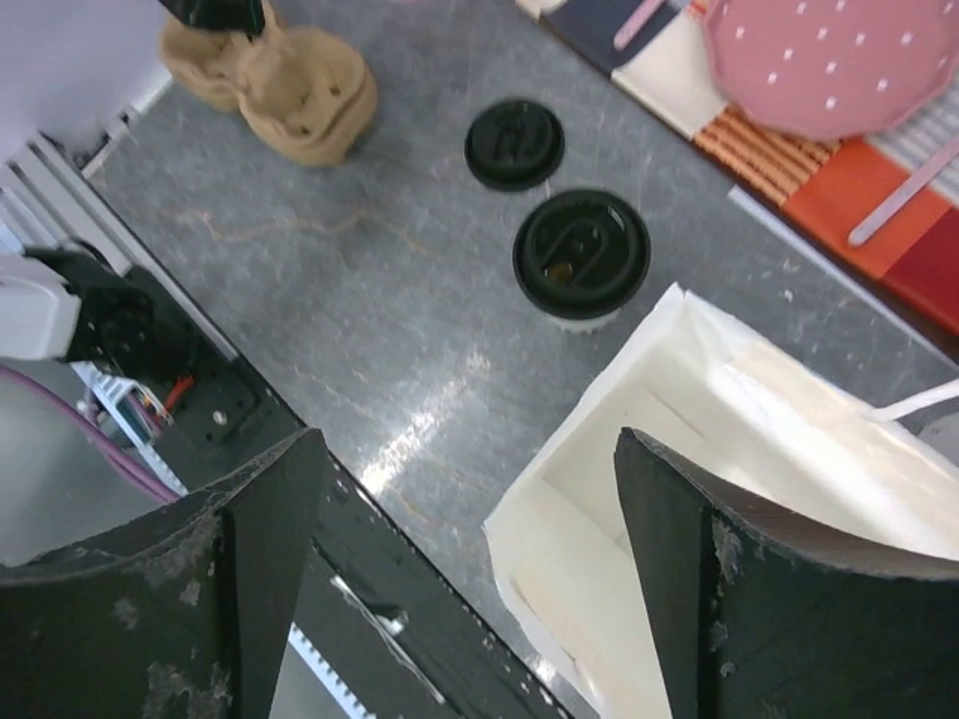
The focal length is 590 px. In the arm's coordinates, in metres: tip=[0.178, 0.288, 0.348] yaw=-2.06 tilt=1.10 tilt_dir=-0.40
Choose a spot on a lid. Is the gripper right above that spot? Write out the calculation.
Lid: at (580, 250)
Going straight down, the gripper lands at: (552, 478)
Gap right in the image ~ 0.032 m
Gap up in the image ~ 0.138 m
Image right, in the arm's axes = (cos(yaw), sin(yaw)) = (cos(-2.06), sin(-2.06)) = (-0.470, -0.883)
Image up, in the arm's axes = (-sin(yaw), cos(yaw)) = (0.883, -0.470)
Move = gap right * image right + gap up * image up = 0.032 * (-0.470, -0.883) + 0.138 * (0.883, -0.470) = (0.107, -0.093) m
Goal = tip + move = (0.178, 0.288) + (0.107, -0.093) = (0.285, 0.195) m
Length of the move = sqrt(0.107**2 + (-0.093)**2) = 0.142 m
Lined up (within 0.02 m)? 0.142 >= 0.02, so no
